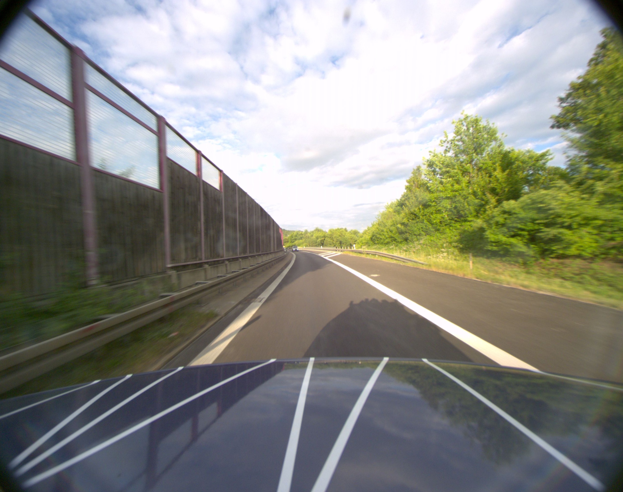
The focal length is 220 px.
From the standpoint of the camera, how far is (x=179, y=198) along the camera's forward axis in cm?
656

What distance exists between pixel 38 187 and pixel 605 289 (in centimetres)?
1327

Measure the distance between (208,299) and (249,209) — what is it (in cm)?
1000

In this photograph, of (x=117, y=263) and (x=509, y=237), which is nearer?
(x=117, y=263)

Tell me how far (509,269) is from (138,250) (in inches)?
555

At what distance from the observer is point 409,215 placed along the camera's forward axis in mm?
21384

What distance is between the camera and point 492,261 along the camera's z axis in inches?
449

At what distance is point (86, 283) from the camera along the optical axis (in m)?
3.84

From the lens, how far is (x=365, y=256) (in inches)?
938

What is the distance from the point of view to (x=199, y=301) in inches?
193

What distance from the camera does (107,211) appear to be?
426 centimetres

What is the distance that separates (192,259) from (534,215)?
13.4 metres

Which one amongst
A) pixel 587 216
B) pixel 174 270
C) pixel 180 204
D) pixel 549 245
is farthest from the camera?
pixel 549 245

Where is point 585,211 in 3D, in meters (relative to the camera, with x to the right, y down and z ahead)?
(9.51, -1.28, 7.61)

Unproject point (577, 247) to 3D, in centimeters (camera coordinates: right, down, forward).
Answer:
(968, -4, 798)

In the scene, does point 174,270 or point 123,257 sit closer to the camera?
point 123,257

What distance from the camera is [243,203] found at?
12.9 metres

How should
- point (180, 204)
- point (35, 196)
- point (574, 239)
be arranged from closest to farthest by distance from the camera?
point (35, 196), point (180, 204), point (574, 239)

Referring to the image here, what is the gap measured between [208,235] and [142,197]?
11.0 ft

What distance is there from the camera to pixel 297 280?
1077 cm

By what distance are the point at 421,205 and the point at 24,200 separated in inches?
916

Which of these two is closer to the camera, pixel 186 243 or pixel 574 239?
pixel 186 243

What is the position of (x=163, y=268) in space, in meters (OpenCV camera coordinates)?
(-3.94, 0.52, 5.78)
